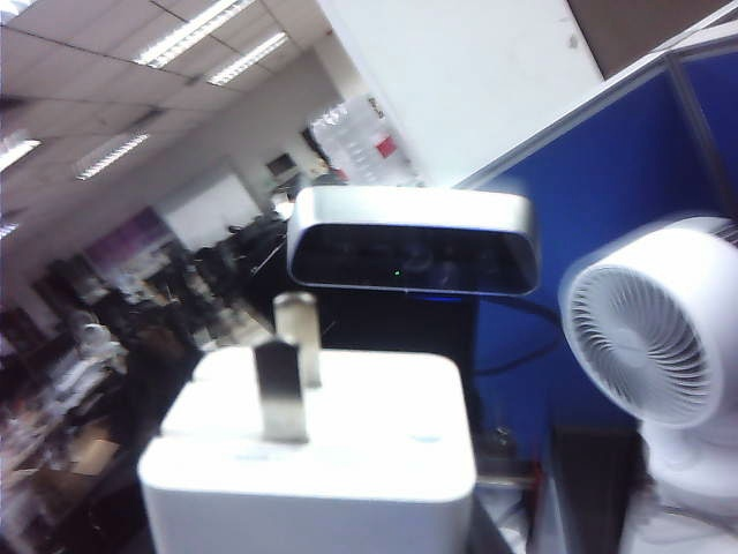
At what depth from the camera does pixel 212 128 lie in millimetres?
5449

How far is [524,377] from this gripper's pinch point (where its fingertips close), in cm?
64.5

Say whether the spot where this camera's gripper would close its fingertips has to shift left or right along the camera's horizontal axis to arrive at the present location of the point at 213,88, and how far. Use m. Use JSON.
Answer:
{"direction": "left", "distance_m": 1.662}

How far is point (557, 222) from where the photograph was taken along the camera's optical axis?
64.3cm

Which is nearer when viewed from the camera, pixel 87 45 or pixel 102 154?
pixel 87 45

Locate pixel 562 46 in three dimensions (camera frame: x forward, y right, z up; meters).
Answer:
(2.063, 0.730, 0.894)

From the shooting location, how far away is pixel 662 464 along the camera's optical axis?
600 millimetres

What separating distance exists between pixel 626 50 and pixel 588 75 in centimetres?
15.6

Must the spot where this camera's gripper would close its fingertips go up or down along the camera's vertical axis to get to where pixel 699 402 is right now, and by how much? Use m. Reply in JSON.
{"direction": "down", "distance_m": 0.086}

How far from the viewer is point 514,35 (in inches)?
81.69

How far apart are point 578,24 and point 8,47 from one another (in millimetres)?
3375

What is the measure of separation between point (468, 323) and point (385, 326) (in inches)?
1.25

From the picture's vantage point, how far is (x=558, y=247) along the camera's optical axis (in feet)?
2.14

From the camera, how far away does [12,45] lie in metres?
3.30

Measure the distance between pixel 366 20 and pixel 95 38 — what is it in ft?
8.76

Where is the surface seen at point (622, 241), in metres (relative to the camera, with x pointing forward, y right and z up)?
(0.665, 0.311, 0.042)

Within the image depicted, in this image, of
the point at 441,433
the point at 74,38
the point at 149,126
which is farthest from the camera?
the point at 149,126

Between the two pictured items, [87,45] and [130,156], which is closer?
[87,45]

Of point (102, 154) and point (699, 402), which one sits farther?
point (102, 154)

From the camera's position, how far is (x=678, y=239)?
507 mm

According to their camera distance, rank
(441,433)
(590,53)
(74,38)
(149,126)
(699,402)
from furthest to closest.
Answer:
(149,126)
(74,38)
(590,53)
(699,402)
(441,433)

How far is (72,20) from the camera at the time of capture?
3.45 m

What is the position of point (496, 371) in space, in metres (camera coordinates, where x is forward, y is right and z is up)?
(0.687, 0.158, -0.125)

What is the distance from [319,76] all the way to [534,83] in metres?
3.50

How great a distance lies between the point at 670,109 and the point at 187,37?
15.520 ft

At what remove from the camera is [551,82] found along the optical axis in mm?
2115

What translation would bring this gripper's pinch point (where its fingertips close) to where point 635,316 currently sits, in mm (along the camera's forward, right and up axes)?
(457, 282, -6)
